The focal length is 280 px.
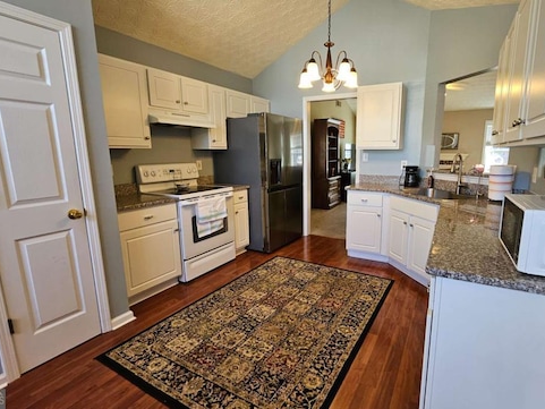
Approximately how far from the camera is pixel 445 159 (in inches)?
256

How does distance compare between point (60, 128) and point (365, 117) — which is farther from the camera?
point (365, 117)

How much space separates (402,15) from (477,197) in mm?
2386

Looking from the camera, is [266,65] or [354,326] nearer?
[354,326]

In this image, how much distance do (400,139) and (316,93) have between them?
1.43m

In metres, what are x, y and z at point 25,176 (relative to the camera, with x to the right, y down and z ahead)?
(-1.41, -0.16, 1.84)

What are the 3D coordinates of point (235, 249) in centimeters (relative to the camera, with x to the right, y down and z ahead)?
(-43, 57, 361)

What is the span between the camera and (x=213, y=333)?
2130 mm

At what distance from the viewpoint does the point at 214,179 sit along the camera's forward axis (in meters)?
4.07

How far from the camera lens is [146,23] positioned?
2972mm

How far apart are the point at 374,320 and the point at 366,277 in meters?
0.77

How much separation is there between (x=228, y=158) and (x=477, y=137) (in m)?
5.96

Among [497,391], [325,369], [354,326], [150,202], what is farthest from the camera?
[150,202]

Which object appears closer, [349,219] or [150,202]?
[150,202]

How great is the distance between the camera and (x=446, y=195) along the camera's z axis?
8.71 feet

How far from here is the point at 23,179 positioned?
6.02 ft

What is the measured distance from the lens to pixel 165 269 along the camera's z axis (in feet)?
9.34

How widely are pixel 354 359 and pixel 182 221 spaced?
2006 mm

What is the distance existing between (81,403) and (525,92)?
277 cm

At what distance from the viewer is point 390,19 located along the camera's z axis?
130 inches

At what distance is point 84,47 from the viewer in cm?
201

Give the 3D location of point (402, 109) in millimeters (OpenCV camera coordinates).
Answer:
(1604, -1160, 3250)

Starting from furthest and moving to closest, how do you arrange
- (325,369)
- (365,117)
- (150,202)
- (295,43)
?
(295,43), (365,117), (150,202), (325,369)
